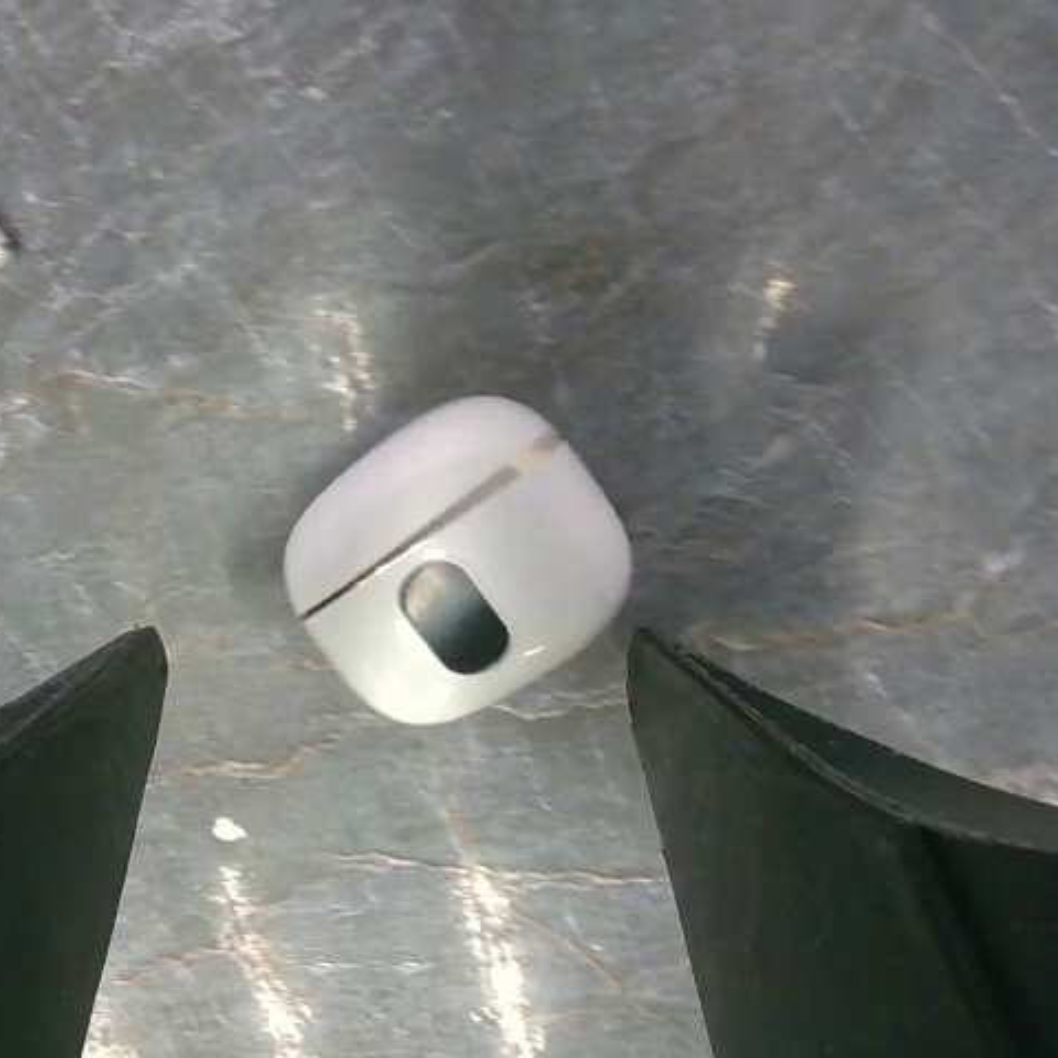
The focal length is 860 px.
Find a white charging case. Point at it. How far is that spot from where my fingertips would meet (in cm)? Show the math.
Where the fingertips would meet: at (395, 651), depth ≈ 14.9 cm
White charging case: at (461, 560), depth ≈ 13.0 cm
Forward = object depth - fingertip depth = 13.0 - 14.9 = -1.9 cm
Right of the fingertips ≈ 1.0 cm
Down from the fingertips ≈ -1.6 cm
Straight-line distance = √(forward² + right² + down²) = √((-1.9)² + 1.0² + (-1.6)²) = 2.7 cm
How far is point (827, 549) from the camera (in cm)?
13.8
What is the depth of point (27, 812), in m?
0.096
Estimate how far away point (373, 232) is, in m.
0.140
